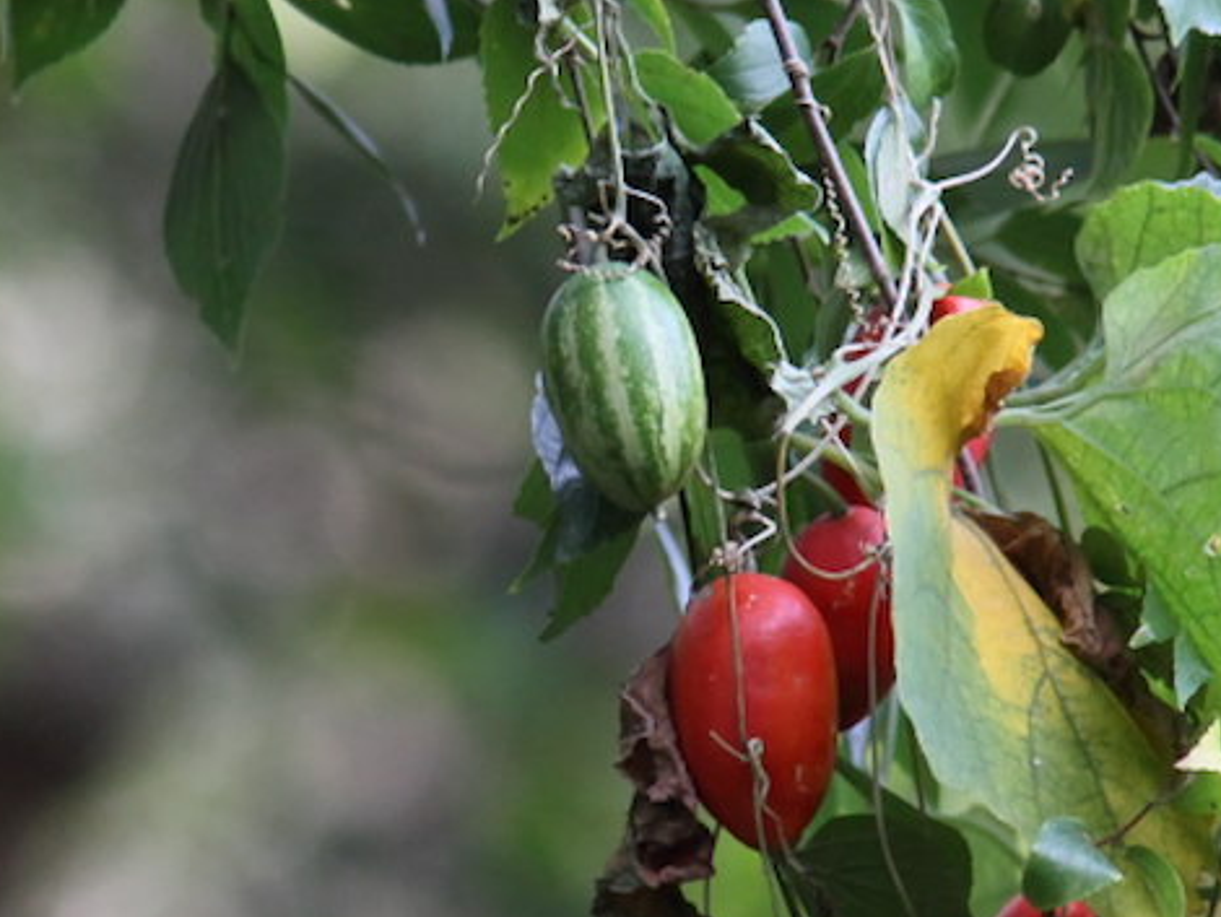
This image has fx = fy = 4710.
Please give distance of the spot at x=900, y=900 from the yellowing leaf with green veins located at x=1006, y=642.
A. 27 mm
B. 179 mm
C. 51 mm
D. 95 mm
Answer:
D. 95 mm
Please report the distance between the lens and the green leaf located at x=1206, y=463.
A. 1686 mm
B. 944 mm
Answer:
B. 944 mm
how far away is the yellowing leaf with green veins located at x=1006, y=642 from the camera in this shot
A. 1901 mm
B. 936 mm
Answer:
B. 936 mm
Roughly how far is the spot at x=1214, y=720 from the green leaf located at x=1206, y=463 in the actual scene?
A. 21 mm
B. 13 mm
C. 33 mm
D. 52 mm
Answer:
D. 52 mm
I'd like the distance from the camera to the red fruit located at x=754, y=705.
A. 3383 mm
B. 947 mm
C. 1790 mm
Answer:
B. 947 mm
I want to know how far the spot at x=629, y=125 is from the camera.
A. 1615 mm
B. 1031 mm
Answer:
B. 1031 mm
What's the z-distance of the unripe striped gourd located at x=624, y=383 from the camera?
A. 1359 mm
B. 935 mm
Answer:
B. 935 mm
